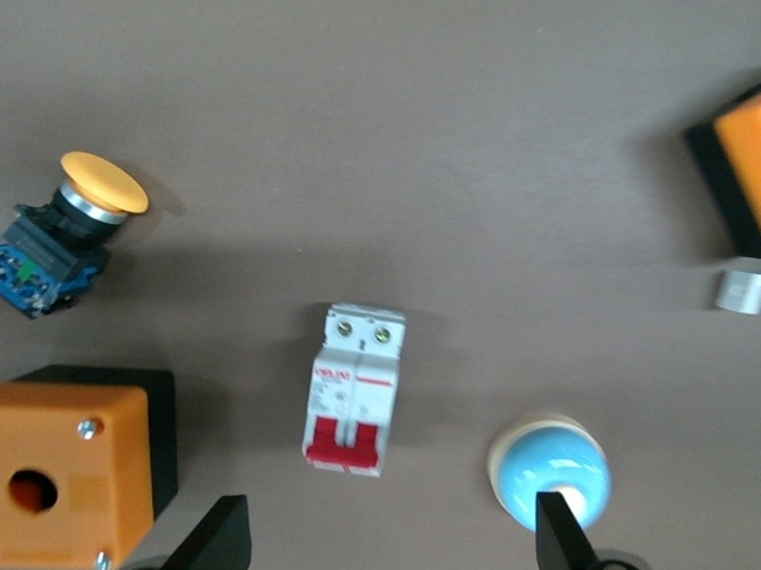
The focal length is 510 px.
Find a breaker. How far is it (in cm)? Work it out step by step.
Position in the image: (357, 363)
Edges: (340, 470), (366, 308)
Apparent size = sqrt((366 - 340)^2 + (470 - 308)^2) = 164 px
Actual size ≈ 7.4 cm
Distance = focal length * actual size / apparent size = 510 * 7.4 / 164 = 23.0 cm
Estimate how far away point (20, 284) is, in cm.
23.6
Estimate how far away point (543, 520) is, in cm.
13.7
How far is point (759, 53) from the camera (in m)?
0.256
